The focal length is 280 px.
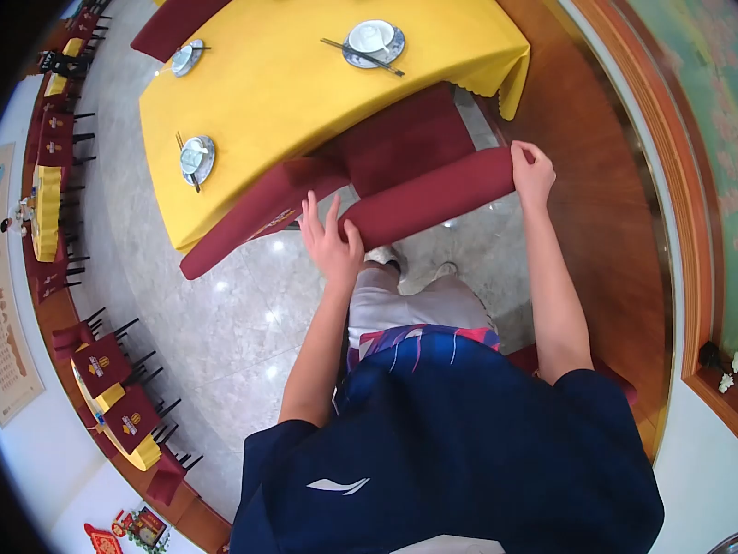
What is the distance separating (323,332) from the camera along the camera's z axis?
44.8 centimetres

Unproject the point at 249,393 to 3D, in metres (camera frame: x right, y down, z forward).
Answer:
(-0.938, 0.874, 1.905)

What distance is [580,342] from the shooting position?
0.31 meters

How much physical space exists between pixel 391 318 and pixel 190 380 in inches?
96.61

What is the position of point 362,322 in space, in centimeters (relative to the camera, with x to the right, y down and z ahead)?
(-1.7, 10.3, 64.6)

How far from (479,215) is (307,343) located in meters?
1.19

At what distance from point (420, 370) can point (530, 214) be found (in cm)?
29.2

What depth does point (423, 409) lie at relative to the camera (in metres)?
0.28

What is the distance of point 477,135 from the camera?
1161 millimetres

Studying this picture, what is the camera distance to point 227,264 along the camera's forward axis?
1.70 meters

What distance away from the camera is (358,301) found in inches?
28.43

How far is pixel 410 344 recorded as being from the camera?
45.5 cm

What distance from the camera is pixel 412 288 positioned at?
1.48 metres

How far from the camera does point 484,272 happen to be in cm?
138.7

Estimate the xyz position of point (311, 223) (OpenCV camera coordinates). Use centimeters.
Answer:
(-10.2, -9.3, 48.3)

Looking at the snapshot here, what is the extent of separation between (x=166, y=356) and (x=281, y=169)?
2614mm

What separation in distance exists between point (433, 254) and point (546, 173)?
1008 mm

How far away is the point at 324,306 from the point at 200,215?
2.061ft
